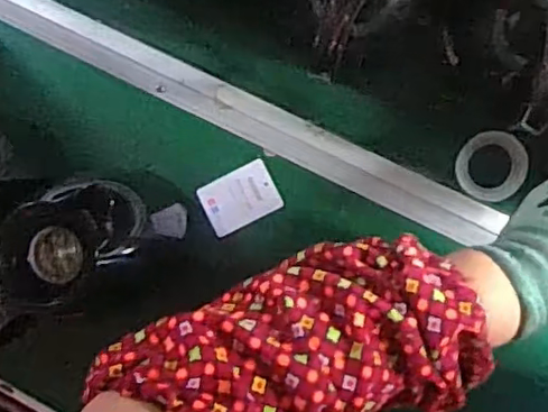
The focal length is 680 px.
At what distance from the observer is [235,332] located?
34.2 cm

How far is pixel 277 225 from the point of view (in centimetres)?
63.6

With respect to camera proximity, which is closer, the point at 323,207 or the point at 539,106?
the point at 539,106

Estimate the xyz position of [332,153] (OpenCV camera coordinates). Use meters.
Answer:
(0.052, -0.047, 0.615)

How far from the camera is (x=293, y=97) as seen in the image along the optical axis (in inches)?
23.53

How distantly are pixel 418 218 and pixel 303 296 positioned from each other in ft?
0.81

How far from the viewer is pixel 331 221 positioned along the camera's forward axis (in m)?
0.62

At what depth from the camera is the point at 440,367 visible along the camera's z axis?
36.5 cm

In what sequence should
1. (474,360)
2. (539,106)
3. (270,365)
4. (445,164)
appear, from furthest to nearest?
(445,164), (539,106), (474,360), (270,365)

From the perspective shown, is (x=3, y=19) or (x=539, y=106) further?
(x=3, y=19)

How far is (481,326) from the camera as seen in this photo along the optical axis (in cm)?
36.1

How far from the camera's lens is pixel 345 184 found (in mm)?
608

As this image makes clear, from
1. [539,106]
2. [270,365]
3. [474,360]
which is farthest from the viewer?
[539,106]

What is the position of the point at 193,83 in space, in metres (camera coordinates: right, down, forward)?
(-0.075, -0.114, 0.632)

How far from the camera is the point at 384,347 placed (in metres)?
0.37

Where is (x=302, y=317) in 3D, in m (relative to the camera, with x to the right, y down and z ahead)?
(0.015, 0.059, 0.365)

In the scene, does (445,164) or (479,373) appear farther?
(445,164)

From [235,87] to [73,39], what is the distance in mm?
162

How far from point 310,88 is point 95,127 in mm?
201

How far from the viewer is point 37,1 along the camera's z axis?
63.9 centimetres

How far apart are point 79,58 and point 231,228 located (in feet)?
0.70

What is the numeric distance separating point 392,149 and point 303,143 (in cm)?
8.0

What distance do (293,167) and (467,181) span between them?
0.15 m
